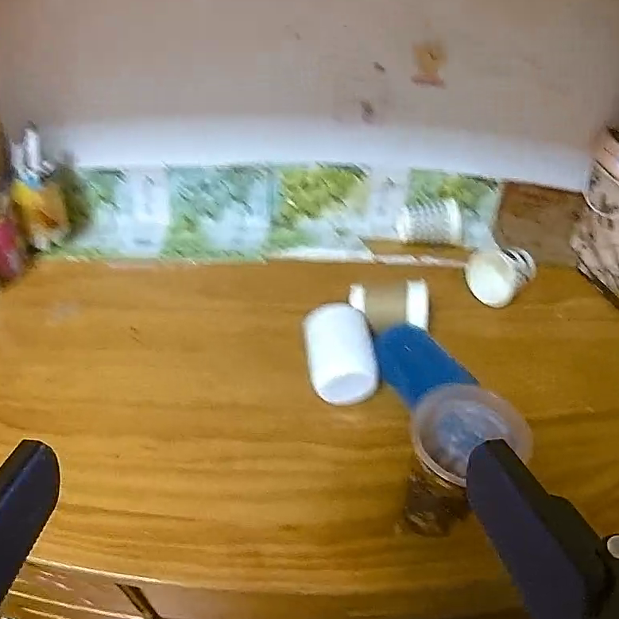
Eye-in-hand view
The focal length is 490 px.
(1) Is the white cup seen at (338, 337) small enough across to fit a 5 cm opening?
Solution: no
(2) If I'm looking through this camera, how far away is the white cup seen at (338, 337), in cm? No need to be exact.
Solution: Roughly 47 cm.
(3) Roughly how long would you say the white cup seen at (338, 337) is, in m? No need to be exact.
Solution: About 0.10 m.
